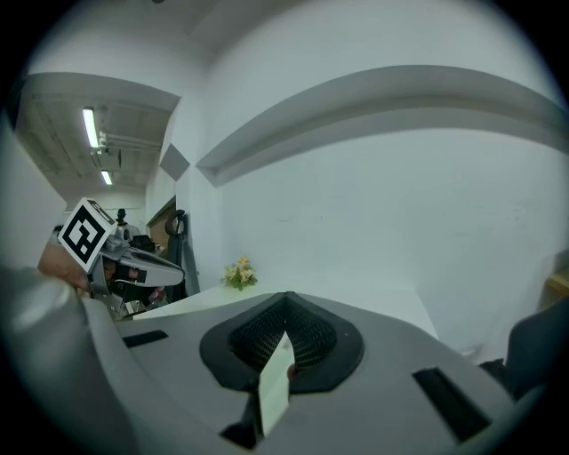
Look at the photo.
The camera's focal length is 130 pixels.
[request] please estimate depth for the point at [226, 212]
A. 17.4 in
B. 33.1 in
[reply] B
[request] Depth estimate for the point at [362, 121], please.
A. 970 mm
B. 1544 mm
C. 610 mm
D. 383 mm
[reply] D
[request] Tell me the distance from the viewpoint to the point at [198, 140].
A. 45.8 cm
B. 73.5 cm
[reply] B
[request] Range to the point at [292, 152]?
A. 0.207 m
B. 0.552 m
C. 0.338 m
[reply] B
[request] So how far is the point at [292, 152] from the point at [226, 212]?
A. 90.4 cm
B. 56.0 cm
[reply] B
